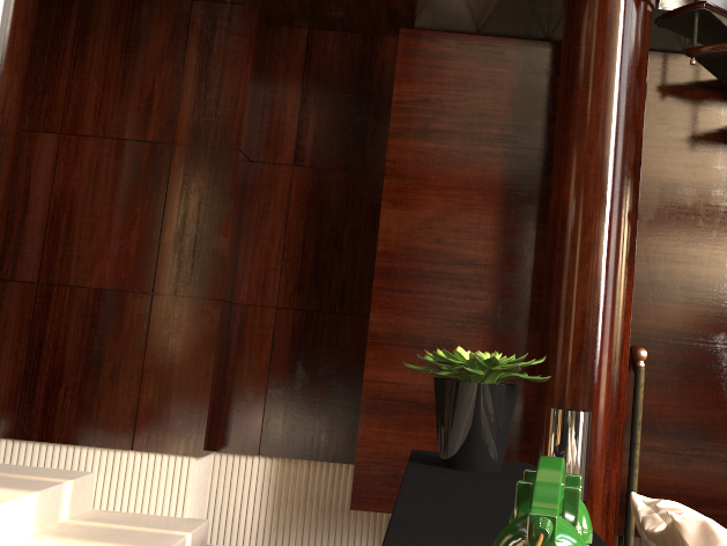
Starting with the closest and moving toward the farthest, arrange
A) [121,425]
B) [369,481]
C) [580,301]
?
[580,301]
[369,481]
[121,425]

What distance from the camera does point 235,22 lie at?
4.23m

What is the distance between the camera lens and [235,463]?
4.34 meters

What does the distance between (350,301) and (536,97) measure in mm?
1181

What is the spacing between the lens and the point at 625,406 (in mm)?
3677

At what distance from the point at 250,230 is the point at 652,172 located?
170 centimetres

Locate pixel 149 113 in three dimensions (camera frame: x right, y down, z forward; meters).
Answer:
(-0.87, -0.65, 4.22)

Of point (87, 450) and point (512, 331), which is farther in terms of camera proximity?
point (87, 450)

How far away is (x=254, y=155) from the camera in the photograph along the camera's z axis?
174 inches

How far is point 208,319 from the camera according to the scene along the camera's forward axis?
414 cm

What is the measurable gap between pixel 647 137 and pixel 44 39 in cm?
247

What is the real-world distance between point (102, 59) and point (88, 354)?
1.20 meters

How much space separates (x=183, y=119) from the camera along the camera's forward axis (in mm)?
4212

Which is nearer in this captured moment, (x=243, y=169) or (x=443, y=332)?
(x=443, y=332)

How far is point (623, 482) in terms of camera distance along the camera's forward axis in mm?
3658

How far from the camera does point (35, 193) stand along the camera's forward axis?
423 cm

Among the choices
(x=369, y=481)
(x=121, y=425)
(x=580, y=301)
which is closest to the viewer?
(x=580, y=301)

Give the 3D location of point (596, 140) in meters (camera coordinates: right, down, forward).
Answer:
(0.78, -0.44, 3.38)

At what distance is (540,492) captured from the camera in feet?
1.70

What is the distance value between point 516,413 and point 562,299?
0.54 m

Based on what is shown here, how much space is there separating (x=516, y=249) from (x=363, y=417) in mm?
823

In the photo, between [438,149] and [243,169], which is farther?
[243,169]

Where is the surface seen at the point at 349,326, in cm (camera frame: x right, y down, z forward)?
(-6, 22, 433)
